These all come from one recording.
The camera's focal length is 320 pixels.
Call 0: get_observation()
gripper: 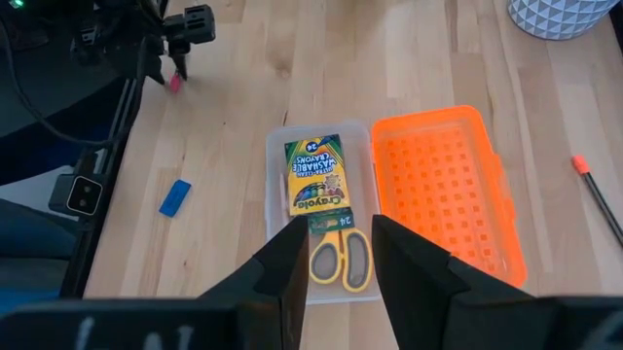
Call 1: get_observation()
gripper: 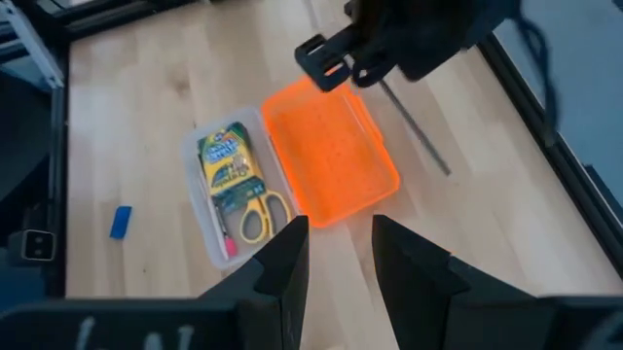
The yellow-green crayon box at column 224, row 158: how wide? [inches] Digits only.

2.9

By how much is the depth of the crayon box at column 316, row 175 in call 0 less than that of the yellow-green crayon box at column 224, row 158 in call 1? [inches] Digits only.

2.8

